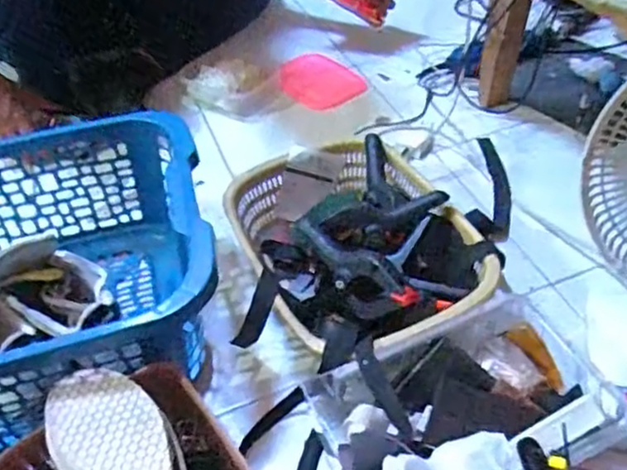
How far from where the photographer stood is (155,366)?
2.094 ft

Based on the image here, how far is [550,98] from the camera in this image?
3.527ft

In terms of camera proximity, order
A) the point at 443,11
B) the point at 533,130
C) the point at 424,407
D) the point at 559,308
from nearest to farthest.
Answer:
the point at 424,407 → the point at 559,308 → the point at 533,130 → the point at 443,11

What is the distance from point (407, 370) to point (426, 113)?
0.543 meters

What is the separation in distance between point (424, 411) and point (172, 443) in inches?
9.06

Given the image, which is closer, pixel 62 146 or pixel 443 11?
pixel 62 146

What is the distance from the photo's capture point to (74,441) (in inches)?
21.36

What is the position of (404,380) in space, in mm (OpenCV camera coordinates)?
(88, 141, 624)

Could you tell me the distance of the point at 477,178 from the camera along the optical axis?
0.911 m

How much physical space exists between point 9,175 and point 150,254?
204mm

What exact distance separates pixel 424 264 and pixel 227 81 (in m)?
0.524

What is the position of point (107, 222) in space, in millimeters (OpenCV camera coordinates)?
(-288, -18, 899)

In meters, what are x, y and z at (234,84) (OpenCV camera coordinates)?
(-0.136, -0.259, 1.107)

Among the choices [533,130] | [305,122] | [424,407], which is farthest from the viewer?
[305,122]

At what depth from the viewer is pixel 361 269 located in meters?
0.683

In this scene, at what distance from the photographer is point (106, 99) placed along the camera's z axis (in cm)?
122.9

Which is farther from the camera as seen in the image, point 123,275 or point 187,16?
point 187,16

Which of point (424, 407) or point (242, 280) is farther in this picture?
point (242, 280)

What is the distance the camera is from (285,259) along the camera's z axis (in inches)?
32.46

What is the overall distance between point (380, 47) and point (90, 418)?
0.892 m

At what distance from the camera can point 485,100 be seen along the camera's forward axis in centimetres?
102.6

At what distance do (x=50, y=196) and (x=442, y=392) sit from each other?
1.891 feet

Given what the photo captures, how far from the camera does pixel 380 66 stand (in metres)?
1.165
